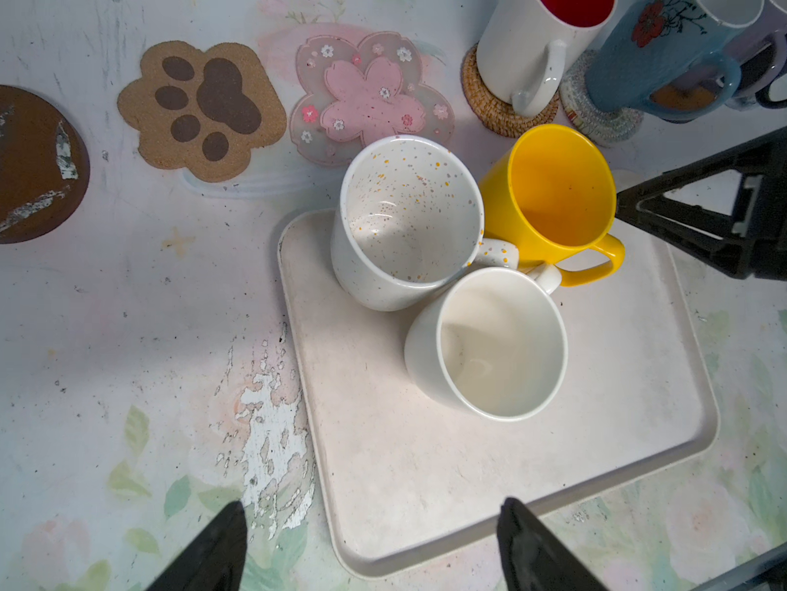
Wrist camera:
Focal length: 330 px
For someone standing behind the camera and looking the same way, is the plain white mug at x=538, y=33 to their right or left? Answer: right
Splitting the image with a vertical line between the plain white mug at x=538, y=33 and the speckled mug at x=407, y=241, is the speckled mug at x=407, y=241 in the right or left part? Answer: left
